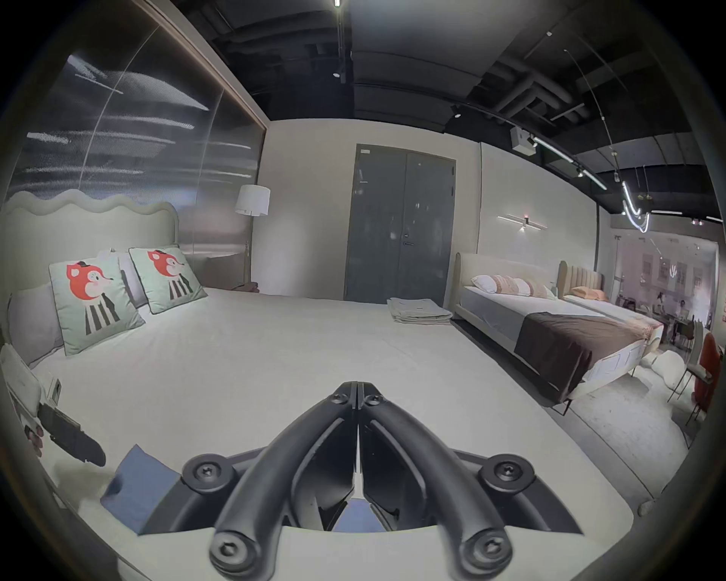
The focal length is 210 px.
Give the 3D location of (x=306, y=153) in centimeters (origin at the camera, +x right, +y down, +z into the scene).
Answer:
(-79.6, -193.2, 253.2)

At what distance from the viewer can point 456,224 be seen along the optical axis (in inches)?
109.43

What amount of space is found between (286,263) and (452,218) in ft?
7.898

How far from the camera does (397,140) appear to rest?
2528 millimetres

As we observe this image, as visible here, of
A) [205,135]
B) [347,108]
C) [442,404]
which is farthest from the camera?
[347,108]

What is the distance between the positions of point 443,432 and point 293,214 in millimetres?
2902

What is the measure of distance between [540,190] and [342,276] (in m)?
3.772

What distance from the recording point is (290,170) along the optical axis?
257.3 cm

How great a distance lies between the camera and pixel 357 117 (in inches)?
95.29

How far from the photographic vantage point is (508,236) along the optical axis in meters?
2.799

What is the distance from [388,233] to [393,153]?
3.863ft

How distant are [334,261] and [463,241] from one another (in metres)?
1.848

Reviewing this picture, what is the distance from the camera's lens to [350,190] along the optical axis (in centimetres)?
265.9

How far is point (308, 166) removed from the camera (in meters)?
2.571

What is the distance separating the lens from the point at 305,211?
2689 millimetres

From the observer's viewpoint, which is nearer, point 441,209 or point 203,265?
point 203,265

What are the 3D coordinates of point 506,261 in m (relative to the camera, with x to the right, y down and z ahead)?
(2.104, -0.434, 2.694)

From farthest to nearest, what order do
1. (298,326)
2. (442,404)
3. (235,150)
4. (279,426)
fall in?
(235,150), (298,326), (442,404), (279,426)

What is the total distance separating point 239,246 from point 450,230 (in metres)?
2.836

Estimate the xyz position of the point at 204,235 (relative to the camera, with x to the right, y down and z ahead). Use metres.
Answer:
(-1.566, -0.550, 1.705)

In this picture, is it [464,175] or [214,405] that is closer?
[214,405]

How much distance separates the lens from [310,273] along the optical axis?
284.6 cm

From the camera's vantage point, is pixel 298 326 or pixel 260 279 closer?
pixel 298 326
